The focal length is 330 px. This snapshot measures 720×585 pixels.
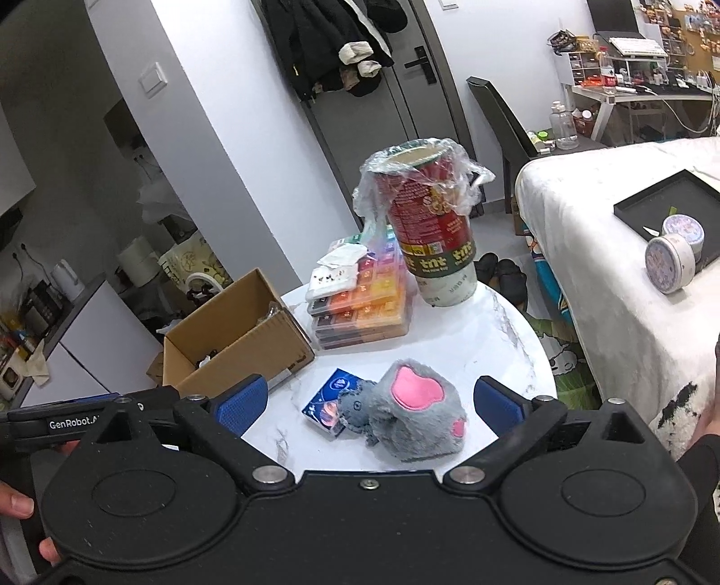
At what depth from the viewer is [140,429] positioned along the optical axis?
65mm

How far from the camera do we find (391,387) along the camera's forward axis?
0.293m

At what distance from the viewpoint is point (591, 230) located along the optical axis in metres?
0.798

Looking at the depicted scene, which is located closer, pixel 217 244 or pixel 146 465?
pixel 146 465

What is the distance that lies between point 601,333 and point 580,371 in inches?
12.15

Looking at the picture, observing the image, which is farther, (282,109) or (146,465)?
(282,109)

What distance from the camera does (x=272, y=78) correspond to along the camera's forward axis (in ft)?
4.161

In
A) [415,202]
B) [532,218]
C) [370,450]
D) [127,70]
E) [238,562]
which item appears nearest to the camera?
[238,562]

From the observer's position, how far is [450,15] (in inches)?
47.05

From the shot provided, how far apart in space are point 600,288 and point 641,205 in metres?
0.364

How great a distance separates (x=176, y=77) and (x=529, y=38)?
64.40 inches

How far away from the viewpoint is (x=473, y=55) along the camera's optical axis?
1.328 m

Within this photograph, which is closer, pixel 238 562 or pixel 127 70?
pixel 238 562

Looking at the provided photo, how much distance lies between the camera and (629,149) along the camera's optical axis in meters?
1.017

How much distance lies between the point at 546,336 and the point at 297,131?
141.9 cm

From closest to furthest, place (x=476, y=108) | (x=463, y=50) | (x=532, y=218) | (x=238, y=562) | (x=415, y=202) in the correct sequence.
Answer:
(x=238, y=562) → (x=415, y=202) → (x=532, y=218) → (x=463, y=50) → (x=476, y=108)

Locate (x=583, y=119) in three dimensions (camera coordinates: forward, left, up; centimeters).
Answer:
(123.2, -105.0, 87.7)

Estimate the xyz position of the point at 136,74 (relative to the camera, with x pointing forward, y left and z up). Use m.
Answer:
(0.663, 0.712, 0.680)

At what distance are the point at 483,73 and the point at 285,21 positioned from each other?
1021mm

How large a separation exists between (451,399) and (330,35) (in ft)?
4.913

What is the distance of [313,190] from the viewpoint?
148.4cm

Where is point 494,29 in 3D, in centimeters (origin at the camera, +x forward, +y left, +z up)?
(120.9, -63.4, 135.9)

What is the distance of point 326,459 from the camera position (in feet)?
1.108
